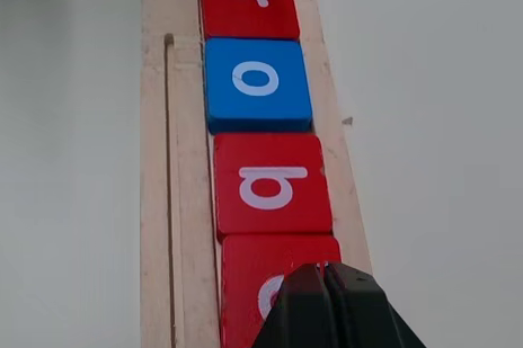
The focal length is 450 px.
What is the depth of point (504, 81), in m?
0.176
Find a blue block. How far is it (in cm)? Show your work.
Location: (257, 90)
Edge pixels: (206, 86), (307, 83)
Span in the image = sqrt((307 - 206)^2 + (86 - 83)^2) = 101 px
Actual span: about 3.2 cm
Distance = focal length * actual span / span in the image = 450 * 3.2 / 101 = 14.3 cm
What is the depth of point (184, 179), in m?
0.127
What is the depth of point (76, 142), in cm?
13.4
